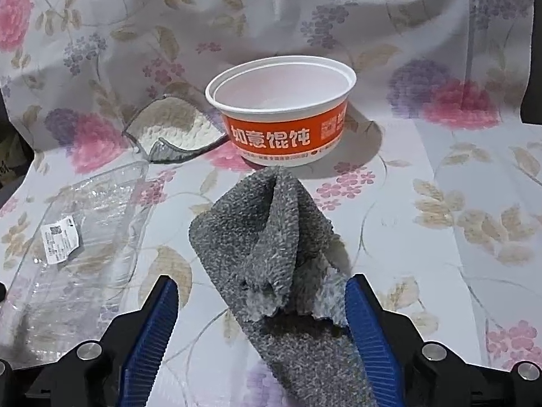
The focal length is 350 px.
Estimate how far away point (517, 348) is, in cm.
15.1
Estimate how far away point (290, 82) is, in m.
0.373
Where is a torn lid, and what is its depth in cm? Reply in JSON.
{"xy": [171, 133], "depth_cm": 44.4}
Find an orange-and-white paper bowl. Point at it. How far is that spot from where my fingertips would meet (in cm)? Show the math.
Where the fingertips would meet: pixel (262, 292), depth: about 12.9 cm
Orange-and-white paper bowl: pixel (284, 117), depth: about 27.6 cm
Forward = object depth - fingertip depth = 27.6 - 12.9 = 14.7 cm
Right of the fingertips: about 1.9 cm
Down from the fingertips: about -10.2 cm
Total distance = sqrt(forward^2 + right^2 + down^2) = sqrt(14.7^2 + 1.9^2 + (-10.2)^2) = 18.0 cm
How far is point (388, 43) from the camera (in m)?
0.336
